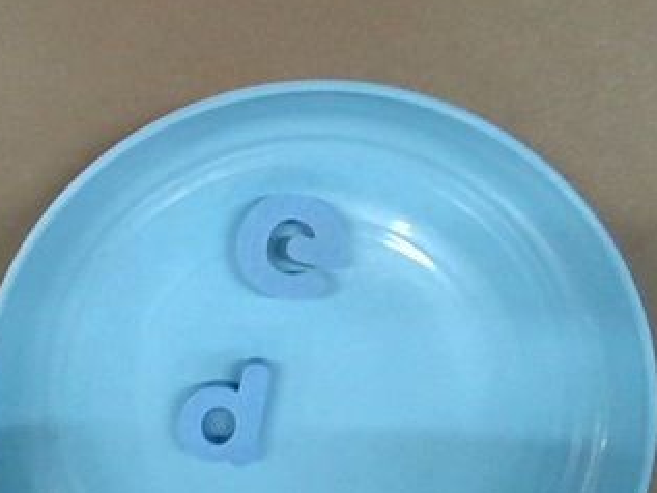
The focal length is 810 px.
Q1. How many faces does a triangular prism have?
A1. A triangular prism has five faces.

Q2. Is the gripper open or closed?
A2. Can't tell, no gripper is visible

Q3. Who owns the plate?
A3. Can't tell from the photo

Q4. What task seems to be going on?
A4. Possibly picking or placing toy letters

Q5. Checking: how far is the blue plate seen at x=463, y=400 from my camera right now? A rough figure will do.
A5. The depth is 26 cm.

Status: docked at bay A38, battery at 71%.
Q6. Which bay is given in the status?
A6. The status gives bay A38.

